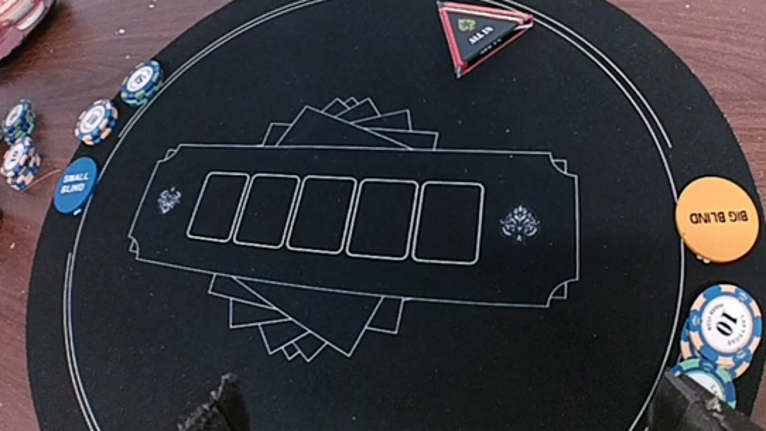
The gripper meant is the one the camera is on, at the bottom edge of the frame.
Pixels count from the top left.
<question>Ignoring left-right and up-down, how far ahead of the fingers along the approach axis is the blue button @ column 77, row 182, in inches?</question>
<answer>8</answer>
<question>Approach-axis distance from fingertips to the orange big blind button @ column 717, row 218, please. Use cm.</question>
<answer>13</answer>
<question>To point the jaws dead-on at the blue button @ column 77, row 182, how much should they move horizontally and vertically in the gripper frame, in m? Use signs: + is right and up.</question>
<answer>-0.28, -0.05</answer>
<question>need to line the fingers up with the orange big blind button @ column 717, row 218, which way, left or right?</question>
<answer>right</answer>
